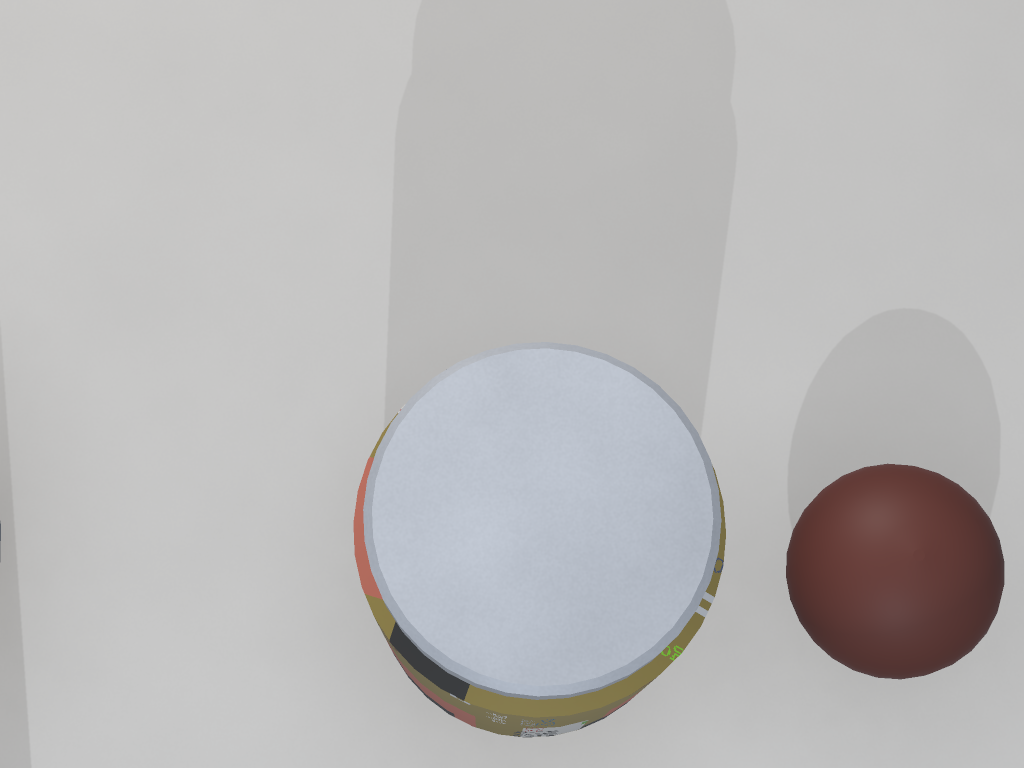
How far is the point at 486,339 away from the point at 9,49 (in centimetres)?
16.9

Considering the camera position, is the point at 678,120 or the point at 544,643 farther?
the point at 678,120

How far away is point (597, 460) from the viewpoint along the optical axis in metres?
0.40

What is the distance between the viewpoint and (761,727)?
1.642 ft

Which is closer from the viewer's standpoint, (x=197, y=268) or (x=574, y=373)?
(x=574, y=373)

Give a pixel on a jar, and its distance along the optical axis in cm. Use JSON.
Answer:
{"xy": [538, 537], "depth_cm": 39.1}

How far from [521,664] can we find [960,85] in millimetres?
257

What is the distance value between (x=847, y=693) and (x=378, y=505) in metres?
0.17

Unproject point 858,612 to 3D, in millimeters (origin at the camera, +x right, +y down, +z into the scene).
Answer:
(87, 58, 459)

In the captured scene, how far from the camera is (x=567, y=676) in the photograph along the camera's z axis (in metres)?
0.38

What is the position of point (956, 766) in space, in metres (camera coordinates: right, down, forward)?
(0.122, 0.105, 0.499)

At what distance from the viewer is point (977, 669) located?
0.51 meters

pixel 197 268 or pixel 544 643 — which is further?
pixel 197 268

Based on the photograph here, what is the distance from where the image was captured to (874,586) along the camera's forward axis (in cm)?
45.6

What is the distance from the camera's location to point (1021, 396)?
0.52m

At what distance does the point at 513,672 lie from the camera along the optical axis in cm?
38.4

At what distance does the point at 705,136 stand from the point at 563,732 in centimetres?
18.1

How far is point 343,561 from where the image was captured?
1.672ft
